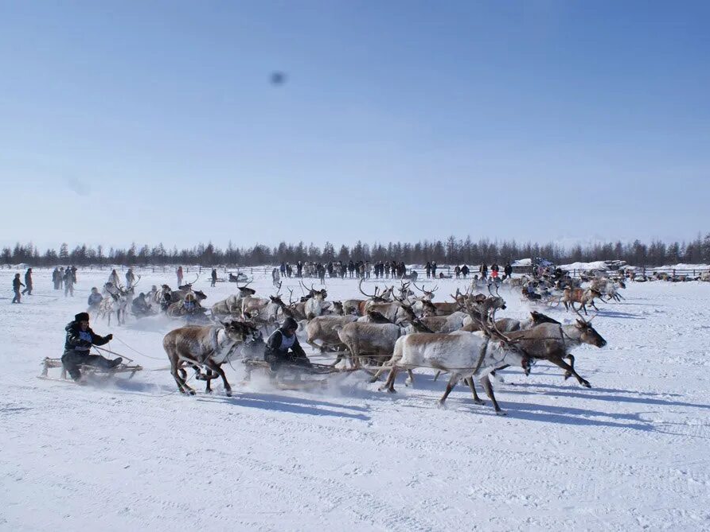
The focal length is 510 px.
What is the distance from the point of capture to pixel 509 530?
3.88 m

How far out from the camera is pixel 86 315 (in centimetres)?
853

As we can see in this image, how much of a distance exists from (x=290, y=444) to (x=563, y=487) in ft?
9.26

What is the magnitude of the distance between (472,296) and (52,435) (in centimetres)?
1259

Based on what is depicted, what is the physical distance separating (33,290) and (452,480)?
30270 millimetres

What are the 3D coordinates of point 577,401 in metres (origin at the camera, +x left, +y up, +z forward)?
(-3.26, -1.99, 7.43)

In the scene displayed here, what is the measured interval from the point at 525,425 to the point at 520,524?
2.47 metres

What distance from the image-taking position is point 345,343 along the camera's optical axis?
9.41 meters

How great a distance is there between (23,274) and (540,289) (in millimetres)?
43834

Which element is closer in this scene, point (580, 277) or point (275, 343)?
point (275, 343)

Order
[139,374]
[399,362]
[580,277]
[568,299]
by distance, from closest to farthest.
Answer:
[399,362] < [139,374] < [568,299] < [580,277]

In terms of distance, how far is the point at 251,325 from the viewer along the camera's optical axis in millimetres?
8198

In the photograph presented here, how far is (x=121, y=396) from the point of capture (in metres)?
7.65

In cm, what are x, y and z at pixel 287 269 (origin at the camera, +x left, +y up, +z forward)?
(535, -27, 4050)

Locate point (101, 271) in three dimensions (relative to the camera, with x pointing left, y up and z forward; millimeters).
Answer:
(28591, -653, 57526)

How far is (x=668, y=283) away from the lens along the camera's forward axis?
35486mm

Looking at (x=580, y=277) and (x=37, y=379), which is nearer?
(x=37, y=379)

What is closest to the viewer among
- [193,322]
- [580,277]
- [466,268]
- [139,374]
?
[139,374]

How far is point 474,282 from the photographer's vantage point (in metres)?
24.4

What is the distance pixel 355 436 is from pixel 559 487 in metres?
2.24

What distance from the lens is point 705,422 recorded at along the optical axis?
20.7 ft

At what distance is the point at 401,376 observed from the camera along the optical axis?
9.13m

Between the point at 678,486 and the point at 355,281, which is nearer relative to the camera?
the point at 678,486
